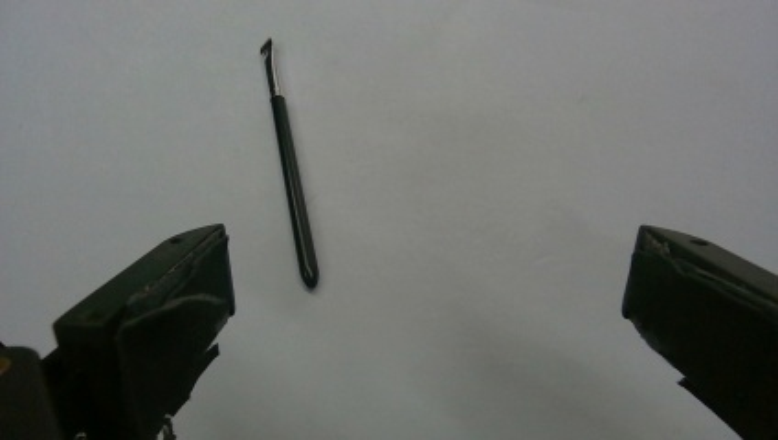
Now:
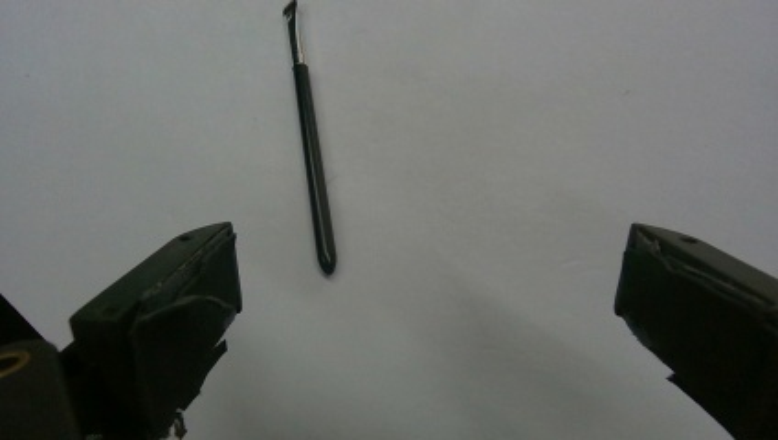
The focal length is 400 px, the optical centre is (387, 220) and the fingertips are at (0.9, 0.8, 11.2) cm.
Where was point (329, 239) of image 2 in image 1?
[310, 254]
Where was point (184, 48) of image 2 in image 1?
[168, 89]
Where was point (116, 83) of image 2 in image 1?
[104, 126]
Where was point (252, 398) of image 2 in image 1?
[239, 411]
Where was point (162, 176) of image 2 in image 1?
[148, 208]
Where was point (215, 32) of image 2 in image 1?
[197, 72]
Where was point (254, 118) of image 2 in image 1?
[235, 147]
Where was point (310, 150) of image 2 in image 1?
[289, 172]
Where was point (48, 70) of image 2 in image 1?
[41, 120]
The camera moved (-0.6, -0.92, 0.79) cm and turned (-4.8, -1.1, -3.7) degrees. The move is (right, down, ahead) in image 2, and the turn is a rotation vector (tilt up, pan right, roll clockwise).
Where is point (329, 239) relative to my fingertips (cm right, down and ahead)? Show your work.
In image 1: (310, 254)
Lens distortion: small
Corrected for the turn = (310, 254) rotated by (4.8, 1.1, 3.7) degrees = (317, 216)
Disparity in y = 216 - 239 = -23 px
Pixels from centre = 216 - 220 = -4 px
Depth = (focal length * move down - pixels from centre * move ahead) / disparity = (400 * (-0.92) - (-4) * 0.79) / (-23) = (-368 - (-3.16)) / (-23) = -364.84 / (-23) = 15.9 cm
Right of the camera = (x - centre x) * depth / focal length = (329 - 387) * 15.9 / 400 = -2.3 cm
Down from the camera = (y - centre y) * depth / focal length = (239 - 220) * 15.9 / 400 = 0.8 cm
Offset = (right, down, depth) - fingertips = (-2.3, 0.8, 15.9) - (0.9, 0.8, 11.2) = (-3.2, 0.0, 4.7) cm
Would the fingertips close on that exact spot? no
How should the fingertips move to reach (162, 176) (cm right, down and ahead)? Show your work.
In image 1: (148, 208)
Lens distortion: small
Corrected for the turn = (148, 208) rotated by (4.8, 1.1, 3.7) degrees = (159, 159)
Disparity in y = 159 - 176 = -17 px
Pixels from centre = 159 - 220 = -61 px
Depth = (focal length * move down - pixels from centre * move ahead) / disparity = (400 * (-0.92) - (-61) * 0.79) / (-17) = (-368 - (-48.19)) / (-17) = -319.81 / (-17) = 18.8 cm
Right of the camera = (x - centre x) * depth / focal length = (162 - 387) * 18.8 / 400 = -10.6 cm
Down from the camera = (y - centre y) * depth / focal length = (176 - 220) * 18.8 / 400 = -2.1 cm
Offset = (right, down, depth) - fingertips = (-10.6, -2.1, 18.8) - (0.9, 0.8, 11.2) = (-11.5, -2.9, 7.6) cm
Would the fingertips close on that exact spot? no
